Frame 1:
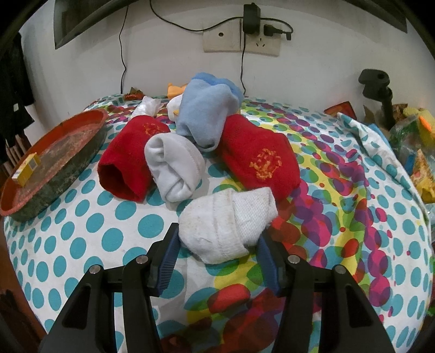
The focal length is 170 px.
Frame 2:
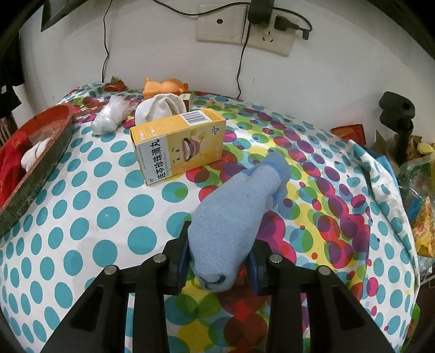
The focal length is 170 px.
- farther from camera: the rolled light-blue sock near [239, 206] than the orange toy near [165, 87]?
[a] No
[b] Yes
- [a]
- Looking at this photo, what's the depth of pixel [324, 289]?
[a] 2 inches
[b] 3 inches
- [a]
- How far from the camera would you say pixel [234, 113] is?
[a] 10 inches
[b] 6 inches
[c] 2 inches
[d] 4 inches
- [a]
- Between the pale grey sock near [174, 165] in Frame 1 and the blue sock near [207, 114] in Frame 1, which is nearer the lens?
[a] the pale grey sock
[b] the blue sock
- [a]
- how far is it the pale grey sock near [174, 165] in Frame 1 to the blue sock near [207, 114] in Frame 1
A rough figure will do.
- 2 inches
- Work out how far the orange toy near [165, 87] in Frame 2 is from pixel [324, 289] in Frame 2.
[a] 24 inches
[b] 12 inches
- [b]
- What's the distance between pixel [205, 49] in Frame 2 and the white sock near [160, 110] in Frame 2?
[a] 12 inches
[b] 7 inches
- [b]
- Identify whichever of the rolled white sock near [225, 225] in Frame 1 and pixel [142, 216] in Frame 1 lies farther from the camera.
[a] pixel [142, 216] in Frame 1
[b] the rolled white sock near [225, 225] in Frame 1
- [a]
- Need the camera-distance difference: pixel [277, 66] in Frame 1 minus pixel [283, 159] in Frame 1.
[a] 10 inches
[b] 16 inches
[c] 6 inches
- [c]
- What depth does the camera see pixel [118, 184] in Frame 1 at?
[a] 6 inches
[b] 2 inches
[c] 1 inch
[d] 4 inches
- [a]
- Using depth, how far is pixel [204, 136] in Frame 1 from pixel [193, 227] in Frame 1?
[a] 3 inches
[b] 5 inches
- [a]
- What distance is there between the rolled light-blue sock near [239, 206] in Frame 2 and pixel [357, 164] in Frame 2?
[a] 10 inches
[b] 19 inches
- [a]
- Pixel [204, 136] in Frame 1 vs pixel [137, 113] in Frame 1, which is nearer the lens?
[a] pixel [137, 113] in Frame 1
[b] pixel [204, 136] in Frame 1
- [b]
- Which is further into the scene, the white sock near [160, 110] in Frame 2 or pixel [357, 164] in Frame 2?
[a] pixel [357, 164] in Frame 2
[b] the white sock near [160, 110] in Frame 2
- [a]
